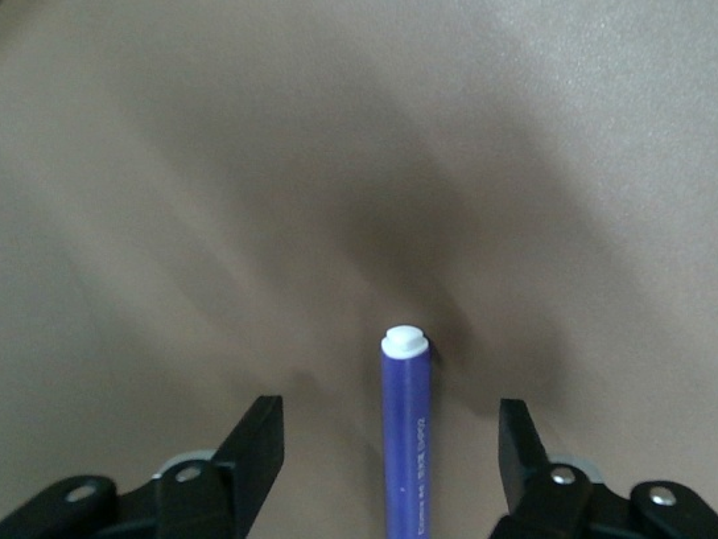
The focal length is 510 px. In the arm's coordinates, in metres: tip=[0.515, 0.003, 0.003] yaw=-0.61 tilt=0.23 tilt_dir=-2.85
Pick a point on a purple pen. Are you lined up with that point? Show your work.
Purple pen: pixel (405, 348)
Spot straight below the gripper: (390, 420)
Offset right in the image ~ 0.005 m
Offset up in the image ~ 0.026 m
Image right, in the arm's axes = (cos(yaw), sin(yaw)) = (cos(-0.61), sin(-0.61)) = (0.820, -0.573)
Image up, in the arm's axes = (-sin(yaw), cos(yaw)) = (0.573, 0.820)
Move = offset right * image right + offset up * image up = 0.005 * (0.820, -0.573) + 0.026 * (0.573, 0.820) = (0.019, 0.018) m
Goal = tip + move = (0.515, 0.003) + (0.019, 0.018) = (0.534, 0.021) m
Distance to move = sqrt(0.019**2 + 0.018**2) = 0.026 m
Lined up (within 0.02 m)? 0.026 >= 0.02, so no
